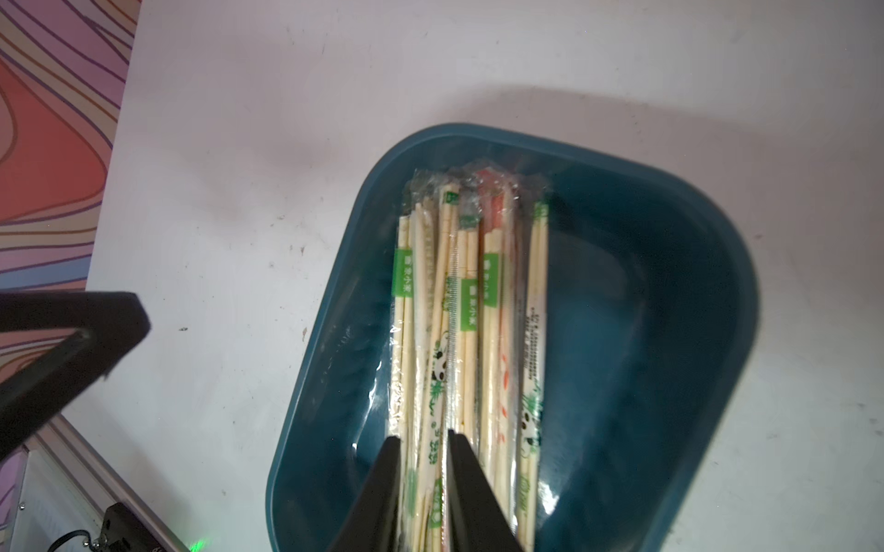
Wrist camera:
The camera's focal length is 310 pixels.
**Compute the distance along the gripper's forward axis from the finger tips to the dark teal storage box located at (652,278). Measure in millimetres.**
Along where the gripper points, the separation between its tips and the dark teal storage box located at (652,278) is 84 mm.

